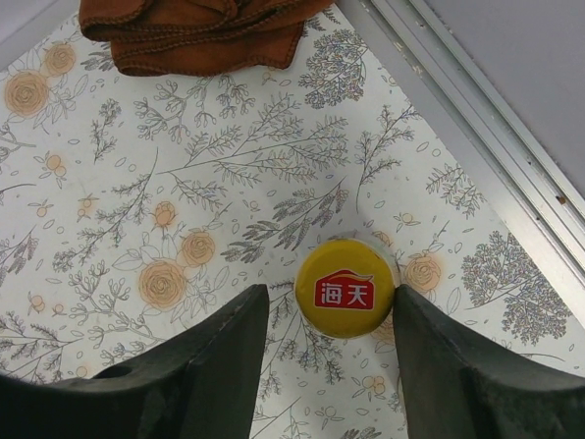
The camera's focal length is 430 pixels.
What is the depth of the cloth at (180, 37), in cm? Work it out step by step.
Actual size ≈ 15.6 cm
Edges: (87, 37), (299, 37)
Size in pixels = 299 - 87 = 212 px
Distance = focal length × actual size / size in pixels = 430 × 15.6 / 212 = 31.6 cm
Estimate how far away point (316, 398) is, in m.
0.32
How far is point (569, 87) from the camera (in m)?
0.30
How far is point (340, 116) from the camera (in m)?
0.34
